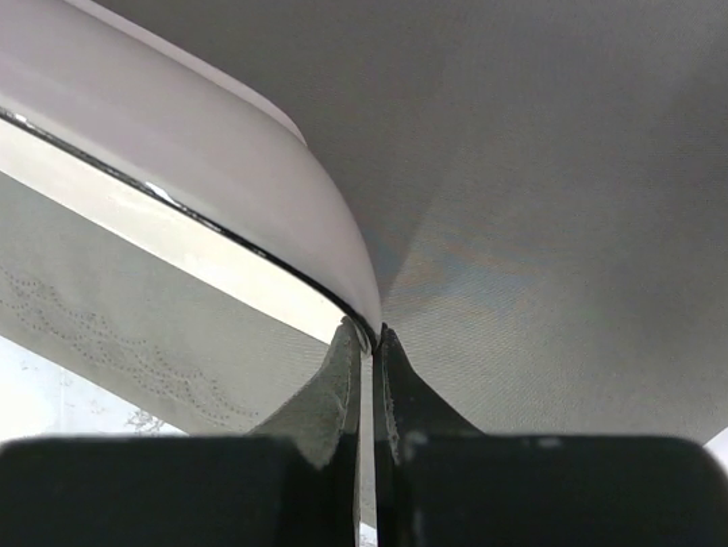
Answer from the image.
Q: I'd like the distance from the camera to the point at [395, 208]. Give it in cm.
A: Depth: 17.9 centimeters.
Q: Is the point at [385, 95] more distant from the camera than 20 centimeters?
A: no
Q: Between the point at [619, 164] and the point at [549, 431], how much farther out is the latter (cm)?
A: My estimate is 6.3 centimeters.
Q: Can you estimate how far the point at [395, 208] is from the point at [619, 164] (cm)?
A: They're about 7.0 centimeters apart.
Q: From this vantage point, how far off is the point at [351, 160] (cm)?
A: Close to 17.5 centimeters.
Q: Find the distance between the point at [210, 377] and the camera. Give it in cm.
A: Roughly 25.5 centimeters from the viewpoint.
